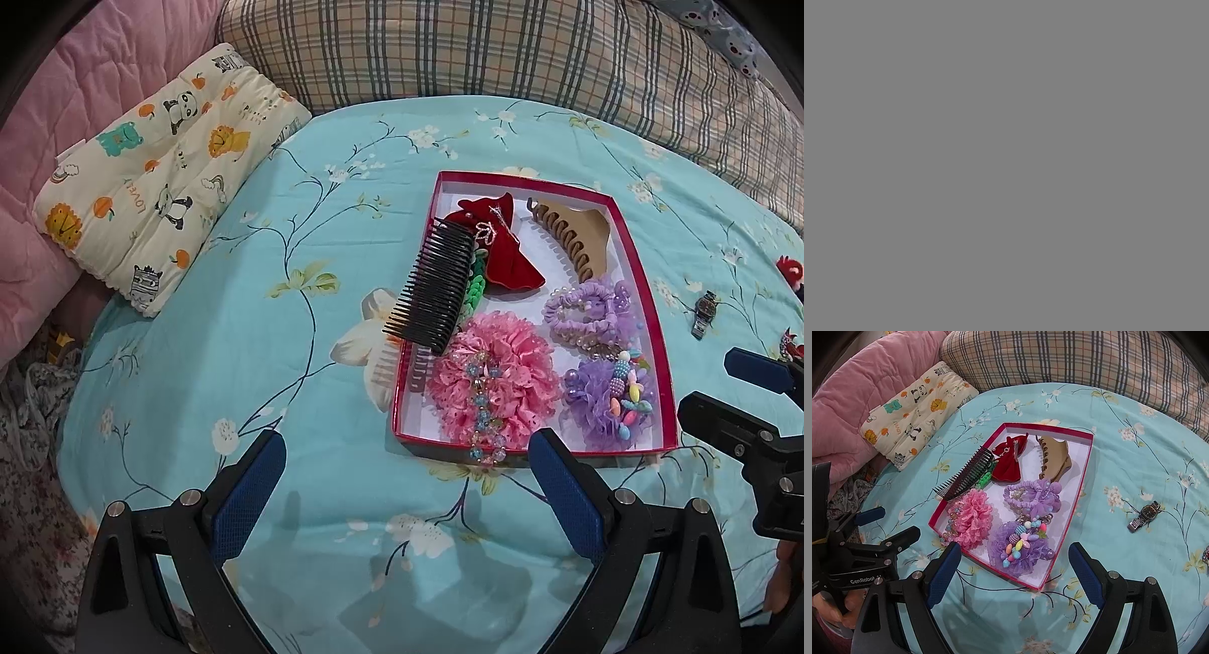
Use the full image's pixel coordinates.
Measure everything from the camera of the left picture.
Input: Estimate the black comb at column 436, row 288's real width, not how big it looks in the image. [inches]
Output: around 1.9 in
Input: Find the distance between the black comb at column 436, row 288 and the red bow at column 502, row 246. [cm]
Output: around 8.4 cm
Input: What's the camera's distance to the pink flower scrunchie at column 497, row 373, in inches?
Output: around 8.0 in
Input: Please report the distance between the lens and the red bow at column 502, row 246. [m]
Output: around 0.267 m
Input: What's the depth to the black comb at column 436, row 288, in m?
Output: around 0.239 m
